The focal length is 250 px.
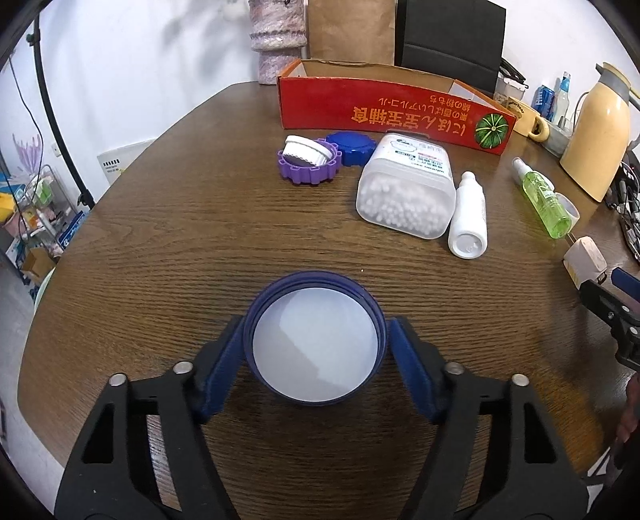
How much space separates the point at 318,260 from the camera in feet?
0.50

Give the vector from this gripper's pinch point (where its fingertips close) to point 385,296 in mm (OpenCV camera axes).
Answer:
(38, -10, 5)

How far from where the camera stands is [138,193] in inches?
8.17

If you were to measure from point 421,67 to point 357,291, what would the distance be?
1.813ft

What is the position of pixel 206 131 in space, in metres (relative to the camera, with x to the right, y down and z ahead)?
(-0.160, -0.174, 0.295)

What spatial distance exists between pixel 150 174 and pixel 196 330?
0.22 m

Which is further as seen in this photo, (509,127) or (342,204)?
(509,127)

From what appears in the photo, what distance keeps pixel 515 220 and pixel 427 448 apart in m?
0.21

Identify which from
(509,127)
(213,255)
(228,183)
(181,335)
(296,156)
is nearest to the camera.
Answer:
(181,335)

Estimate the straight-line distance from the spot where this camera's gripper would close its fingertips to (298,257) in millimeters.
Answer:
41

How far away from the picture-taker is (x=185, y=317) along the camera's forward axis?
125 millimetres

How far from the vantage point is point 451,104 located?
227mm

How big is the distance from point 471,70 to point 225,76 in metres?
0.65

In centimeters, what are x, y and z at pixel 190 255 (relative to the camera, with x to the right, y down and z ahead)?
(-8.8, 0.1, 15.4)

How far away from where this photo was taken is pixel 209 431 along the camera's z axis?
0.284 feet

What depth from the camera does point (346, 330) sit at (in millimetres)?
115

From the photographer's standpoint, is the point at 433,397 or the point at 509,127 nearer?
the point at 433,397

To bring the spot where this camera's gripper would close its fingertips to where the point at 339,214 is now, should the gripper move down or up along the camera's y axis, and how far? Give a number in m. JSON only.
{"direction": "up", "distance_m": 0.063}

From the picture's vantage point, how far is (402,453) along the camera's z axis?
8.1 centimetres

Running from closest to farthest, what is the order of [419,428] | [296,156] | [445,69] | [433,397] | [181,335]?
[433,397] < [419,428] < [181,335] < [296,156] < [445,69]

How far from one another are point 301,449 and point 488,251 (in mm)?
179

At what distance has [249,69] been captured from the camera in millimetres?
513

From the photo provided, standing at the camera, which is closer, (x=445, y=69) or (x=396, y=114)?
(x=396, y=114)

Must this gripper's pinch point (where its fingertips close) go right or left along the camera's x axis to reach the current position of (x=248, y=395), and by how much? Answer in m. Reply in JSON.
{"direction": "left", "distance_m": 0.033}

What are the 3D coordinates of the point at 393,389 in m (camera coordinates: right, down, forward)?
(0.036, 0.066, 0.102)

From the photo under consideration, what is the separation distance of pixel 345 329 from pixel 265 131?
10.43 inches

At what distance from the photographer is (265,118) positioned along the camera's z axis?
0.31 meters
